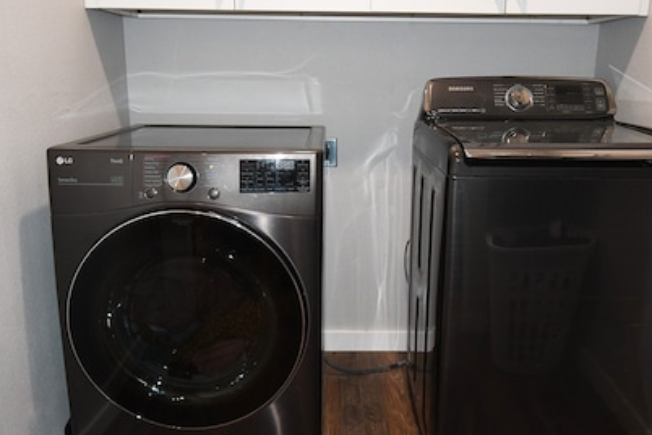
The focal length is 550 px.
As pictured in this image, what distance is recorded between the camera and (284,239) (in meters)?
1.33

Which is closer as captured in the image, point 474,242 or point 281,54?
point 474,242

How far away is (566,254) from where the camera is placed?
1.30 meters

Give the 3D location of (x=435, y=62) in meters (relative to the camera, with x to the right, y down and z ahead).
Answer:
(0.42, -0.59, 2.06)

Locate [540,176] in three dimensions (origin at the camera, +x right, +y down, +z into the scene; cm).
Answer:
(50, -10, 125)

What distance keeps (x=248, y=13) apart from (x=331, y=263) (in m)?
1.02

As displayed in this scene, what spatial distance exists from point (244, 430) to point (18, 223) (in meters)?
0.79

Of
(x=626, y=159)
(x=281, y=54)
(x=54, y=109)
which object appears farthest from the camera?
(x=281, y=54)

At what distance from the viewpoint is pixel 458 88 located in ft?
5.84

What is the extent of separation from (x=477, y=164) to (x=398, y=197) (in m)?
0.94

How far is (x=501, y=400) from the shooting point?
1.42m

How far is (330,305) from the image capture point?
2315 millimetres

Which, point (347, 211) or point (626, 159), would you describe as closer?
point (626, 159)

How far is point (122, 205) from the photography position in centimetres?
132

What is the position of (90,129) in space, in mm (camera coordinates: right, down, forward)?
(-768, -289, 1800)

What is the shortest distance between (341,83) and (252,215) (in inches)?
37.2

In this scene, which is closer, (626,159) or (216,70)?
(626,159)

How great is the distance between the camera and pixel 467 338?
1.37 metres

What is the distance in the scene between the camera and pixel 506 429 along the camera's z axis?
4.74 ft

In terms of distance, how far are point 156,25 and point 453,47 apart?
43.9 inches

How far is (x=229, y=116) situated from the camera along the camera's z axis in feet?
6.92

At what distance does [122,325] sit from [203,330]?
0.21m

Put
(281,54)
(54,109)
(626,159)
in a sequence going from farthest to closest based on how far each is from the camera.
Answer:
(281,54)
(54,109)
(626,159)
